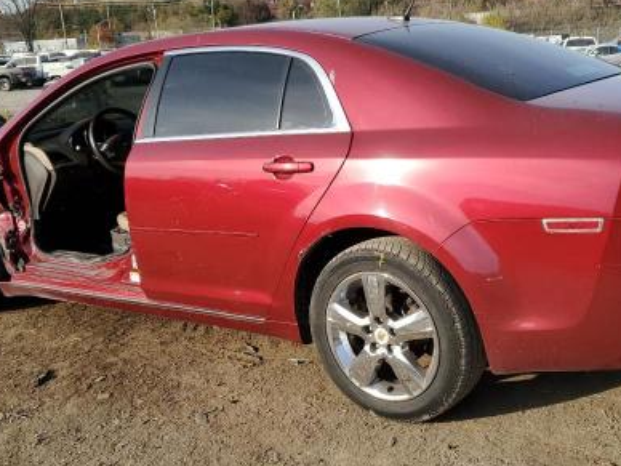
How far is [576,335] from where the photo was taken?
279cm

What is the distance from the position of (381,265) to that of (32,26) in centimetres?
6405

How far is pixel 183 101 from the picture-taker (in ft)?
12.5

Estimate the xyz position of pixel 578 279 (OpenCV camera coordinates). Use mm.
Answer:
(905, 157, 2708)

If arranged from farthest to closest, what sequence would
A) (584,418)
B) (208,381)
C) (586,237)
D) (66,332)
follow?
1. (66,332)
2. (208,381)
3. (584,418)
4. (586,237)

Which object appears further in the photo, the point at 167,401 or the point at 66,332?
the point at 66,332

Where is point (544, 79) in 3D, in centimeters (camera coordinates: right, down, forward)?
(99, -65, 337)

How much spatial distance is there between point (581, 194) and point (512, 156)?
27 centimetres

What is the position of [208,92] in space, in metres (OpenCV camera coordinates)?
(-0.47, -0.65, 3.72)

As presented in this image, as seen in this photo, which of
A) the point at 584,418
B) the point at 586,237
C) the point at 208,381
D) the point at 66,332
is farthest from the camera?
the point at 66,332

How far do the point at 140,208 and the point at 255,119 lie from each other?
0.75 metres

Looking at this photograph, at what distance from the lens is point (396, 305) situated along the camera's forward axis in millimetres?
3165

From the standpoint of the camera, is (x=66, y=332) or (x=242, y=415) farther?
(x=66, y=332)

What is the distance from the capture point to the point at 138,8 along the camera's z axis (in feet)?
258

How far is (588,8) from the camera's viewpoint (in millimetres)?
57705

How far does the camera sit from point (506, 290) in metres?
2.83

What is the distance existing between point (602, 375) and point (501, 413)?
1.88 ft

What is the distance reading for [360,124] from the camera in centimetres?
315

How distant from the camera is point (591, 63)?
3.91 m

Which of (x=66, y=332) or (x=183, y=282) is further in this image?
(x=66, y=332)

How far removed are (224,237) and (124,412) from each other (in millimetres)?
886

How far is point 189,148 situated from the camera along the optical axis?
367 cm

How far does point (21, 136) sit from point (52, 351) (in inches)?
50.7
